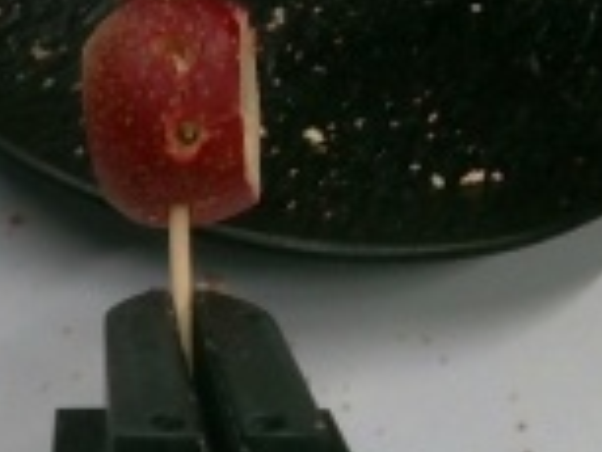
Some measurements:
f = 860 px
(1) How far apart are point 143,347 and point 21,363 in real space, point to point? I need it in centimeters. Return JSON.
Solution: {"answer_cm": 7.8}
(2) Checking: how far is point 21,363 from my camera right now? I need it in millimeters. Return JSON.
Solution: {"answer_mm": 153}
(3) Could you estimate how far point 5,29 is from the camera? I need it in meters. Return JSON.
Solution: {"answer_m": 0.199}
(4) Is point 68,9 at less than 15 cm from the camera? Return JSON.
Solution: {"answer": false}
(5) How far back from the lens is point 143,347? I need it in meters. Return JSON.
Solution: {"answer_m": 0.085}
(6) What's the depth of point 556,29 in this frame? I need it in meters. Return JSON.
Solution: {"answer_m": 0.256}
